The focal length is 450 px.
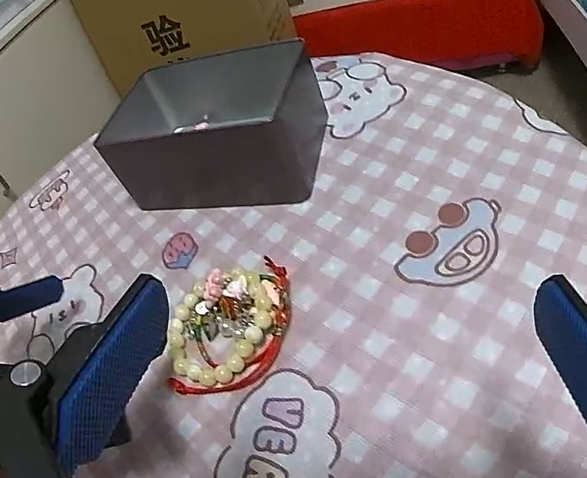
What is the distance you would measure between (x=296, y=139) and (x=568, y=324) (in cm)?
21.5

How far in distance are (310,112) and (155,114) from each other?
0.464 ft

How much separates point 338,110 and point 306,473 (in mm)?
259

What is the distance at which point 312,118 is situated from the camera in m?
0.307

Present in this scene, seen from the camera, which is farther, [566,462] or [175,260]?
[175,260]

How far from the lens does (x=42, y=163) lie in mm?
906

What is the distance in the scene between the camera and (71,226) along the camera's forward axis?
36.1cm

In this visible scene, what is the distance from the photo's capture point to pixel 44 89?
0.897 m

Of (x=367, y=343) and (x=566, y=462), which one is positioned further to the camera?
(x=367, y=343)

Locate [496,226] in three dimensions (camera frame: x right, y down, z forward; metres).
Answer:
(0.113, -0.004, 0.238)

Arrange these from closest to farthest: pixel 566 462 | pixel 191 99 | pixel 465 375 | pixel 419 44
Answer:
pixel 566 462 < pixel 465 375 < pixel 191 99 < pixel 419 44

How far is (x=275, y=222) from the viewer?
294 millimetres

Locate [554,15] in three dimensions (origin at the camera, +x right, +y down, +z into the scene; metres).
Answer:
(0.746, -0.620, 1.034)

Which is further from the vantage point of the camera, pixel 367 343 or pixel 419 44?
pixel 419 44

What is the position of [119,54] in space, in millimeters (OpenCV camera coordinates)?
(-456, -445, 1033)

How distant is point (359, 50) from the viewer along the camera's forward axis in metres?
1.323

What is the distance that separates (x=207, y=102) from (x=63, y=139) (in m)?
0.782

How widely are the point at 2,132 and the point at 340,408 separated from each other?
0.901 meters

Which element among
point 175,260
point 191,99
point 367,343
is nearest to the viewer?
point 367,343

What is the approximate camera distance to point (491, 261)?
8.92 inches

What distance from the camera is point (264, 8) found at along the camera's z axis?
981 millimetres

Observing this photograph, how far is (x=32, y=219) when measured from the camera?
38.8 centimetres

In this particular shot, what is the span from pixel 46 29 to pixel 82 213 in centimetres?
79.7
